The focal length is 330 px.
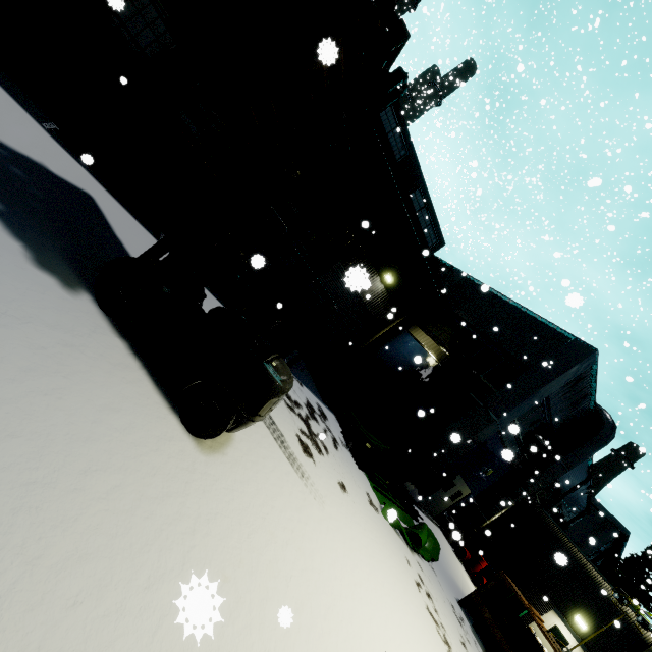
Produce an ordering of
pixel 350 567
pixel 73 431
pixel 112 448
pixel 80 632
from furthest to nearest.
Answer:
pixel 350 567, pixel 112 448, pixel 73 431, pixel 80 632

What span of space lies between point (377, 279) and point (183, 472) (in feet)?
49.3

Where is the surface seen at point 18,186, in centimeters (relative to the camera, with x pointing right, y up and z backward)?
(-363, 165, -386)

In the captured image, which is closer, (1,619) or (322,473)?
(1,619)

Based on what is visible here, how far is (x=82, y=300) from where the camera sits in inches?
140

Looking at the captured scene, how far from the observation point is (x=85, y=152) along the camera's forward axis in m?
6.02

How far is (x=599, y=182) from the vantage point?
570 centimetres

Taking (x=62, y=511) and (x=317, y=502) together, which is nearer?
(x=62, y=511)

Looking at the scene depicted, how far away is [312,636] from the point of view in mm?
3381

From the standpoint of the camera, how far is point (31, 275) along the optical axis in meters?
3.12

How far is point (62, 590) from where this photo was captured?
1.81m

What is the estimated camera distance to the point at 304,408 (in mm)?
8938

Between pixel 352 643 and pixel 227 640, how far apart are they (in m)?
2.28

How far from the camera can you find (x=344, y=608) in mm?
4270

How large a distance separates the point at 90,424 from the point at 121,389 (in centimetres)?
59

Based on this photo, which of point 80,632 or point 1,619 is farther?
point 80,632

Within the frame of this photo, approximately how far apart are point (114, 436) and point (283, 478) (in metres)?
2.98

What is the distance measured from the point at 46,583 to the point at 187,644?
1.07 metres

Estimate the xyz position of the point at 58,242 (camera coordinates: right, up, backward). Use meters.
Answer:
(-3.15, 0.98, -3.84)

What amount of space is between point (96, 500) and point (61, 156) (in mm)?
5874

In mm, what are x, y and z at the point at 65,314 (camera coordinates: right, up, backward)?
(-2561, 115, -3207)

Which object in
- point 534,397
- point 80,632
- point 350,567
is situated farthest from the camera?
point 534,397

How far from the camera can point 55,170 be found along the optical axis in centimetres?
496
